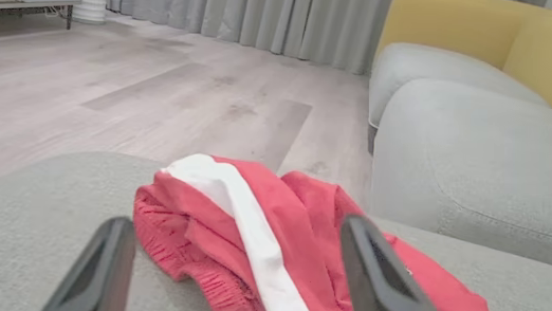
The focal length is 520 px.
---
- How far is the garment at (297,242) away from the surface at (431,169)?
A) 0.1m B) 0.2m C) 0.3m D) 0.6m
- D
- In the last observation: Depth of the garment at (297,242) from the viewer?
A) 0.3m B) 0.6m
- A
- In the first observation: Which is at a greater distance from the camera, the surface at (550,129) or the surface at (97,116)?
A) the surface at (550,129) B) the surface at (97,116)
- B
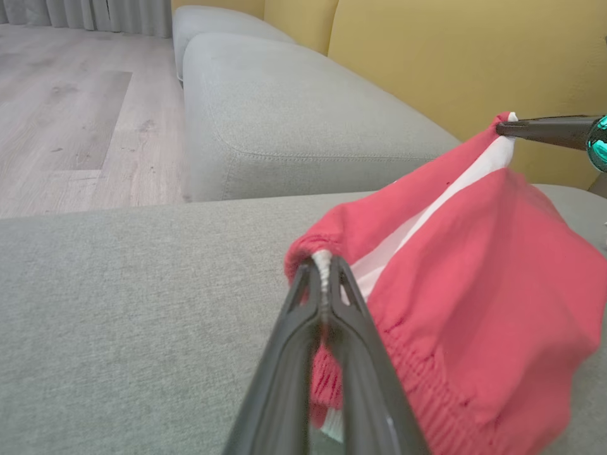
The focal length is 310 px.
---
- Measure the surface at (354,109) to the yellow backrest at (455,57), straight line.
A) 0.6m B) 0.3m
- B
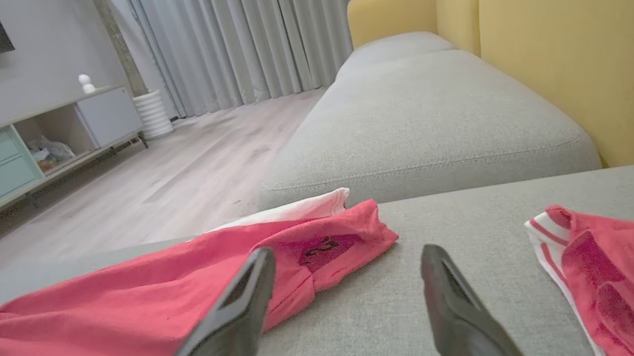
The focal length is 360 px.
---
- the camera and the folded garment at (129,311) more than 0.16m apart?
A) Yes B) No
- A
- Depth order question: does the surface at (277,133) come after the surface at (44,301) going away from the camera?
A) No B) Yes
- B
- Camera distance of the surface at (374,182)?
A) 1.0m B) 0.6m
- B
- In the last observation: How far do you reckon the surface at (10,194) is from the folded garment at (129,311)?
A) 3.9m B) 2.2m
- B
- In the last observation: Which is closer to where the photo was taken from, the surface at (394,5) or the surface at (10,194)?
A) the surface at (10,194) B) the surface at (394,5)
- A
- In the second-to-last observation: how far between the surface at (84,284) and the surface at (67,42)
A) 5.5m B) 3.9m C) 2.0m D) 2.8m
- D
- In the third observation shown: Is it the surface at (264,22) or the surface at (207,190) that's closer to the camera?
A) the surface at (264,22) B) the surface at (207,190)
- B
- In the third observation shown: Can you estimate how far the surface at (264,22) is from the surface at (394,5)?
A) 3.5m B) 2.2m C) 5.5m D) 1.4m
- D
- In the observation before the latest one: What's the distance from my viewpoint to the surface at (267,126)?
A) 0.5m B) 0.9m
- A
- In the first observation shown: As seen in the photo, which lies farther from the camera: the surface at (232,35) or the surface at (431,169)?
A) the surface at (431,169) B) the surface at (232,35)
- B
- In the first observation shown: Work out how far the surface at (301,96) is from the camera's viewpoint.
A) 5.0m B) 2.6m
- B
